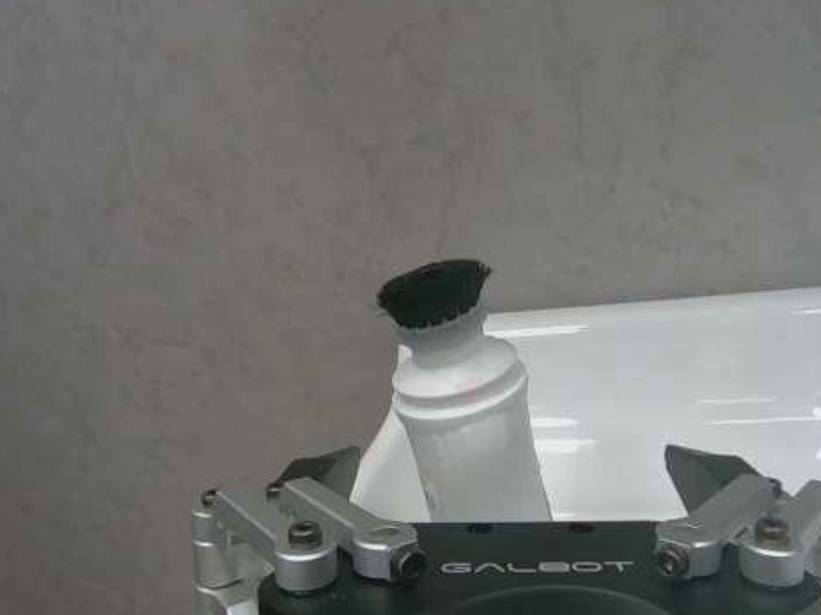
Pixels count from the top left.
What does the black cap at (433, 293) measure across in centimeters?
1.7
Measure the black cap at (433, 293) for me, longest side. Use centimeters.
3.0
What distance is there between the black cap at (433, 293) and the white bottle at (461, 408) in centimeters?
3.2
